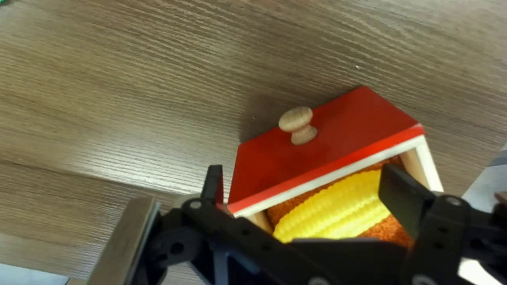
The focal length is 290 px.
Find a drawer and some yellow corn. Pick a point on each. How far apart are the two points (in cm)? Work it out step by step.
Drawer: at (329, 142), depth ≈ 17.9 cm
Yellow corn: at (336, 206), depth ≈ 18.1 cm
Difference in the image plane ≈ 4.0 cm
Depth difference = 18.1 - 17.9 = 0.2 cm
Straight-line distance = √(difference in the image plane² + depth difference²) = √(4.0² + 0.2²) = 4.0 cm
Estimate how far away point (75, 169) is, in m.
0.276
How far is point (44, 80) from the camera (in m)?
0.236
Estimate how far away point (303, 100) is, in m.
0.240
